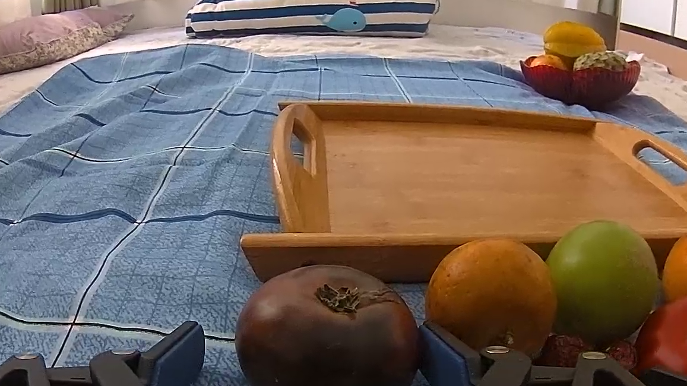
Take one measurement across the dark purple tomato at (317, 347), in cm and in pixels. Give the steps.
Actual size ~ 5.9 cm
Edges: (237, 355), (419, 338)
Apparent size = sqrt((419 - 237)**2 + (355 - 338)**2) = 183 px
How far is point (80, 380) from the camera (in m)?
0.085
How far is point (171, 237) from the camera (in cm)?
24.2
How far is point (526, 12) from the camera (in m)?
1.546
